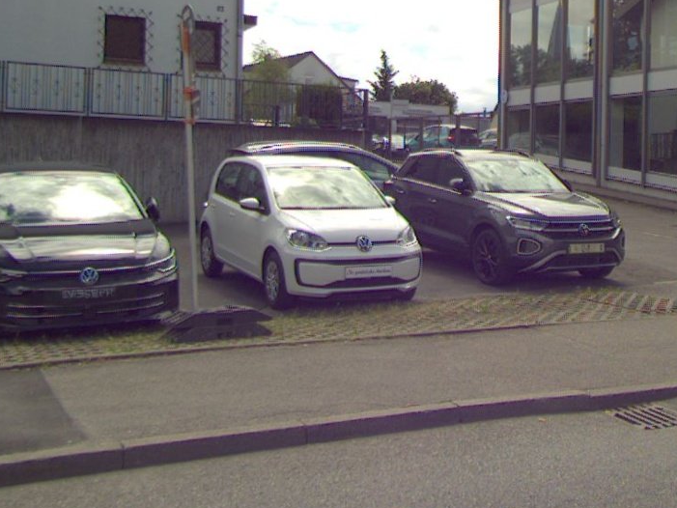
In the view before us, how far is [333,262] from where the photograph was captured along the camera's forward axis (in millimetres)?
9680

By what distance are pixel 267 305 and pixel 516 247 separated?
3.52 meters

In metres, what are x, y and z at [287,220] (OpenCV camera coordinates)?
(-0.51, -0.33, 9.84)

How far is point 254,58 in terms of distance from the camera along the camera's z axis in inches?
2859

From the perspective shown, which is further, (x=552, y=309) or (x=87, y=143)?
(x=87, y=143)

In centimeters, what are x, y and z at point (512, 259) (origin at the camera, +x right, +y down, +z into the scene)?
(226, 7, 1215)

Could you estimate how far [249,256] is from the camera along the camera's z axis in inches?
412

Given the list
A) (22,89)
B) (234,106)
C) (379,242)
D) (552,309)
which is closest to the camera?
(552,309)

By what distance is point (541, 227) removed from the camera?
1092 cm

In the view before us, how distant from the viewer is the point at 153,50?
20315 millimetres

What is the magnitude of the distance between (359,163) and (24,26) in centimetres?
1108

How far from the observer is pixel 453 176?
39.7 feet

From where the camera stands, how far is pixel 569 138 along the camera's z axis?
3024 centimetres

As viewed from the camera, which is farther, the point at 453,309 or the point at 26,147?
the point at 26,147

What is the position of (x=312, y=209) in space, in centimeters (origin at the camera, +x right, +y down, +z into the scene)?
(-25, -45, 981)

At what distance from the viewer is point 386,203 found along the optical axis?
1024 centimetres

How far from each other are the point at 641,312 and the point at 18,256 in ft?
17.7

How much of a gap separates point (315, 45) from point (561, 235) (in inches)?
2749

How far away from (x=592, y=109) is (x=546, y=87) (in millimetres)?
2518

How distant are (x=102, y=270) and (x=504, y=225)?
4814mm

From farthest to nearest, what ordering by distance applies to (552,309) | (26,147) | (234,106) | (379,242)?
(234,106) → (26,147) → (379,242) → (552,309)

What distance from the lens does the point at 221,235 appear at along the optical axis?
11136 millimetres
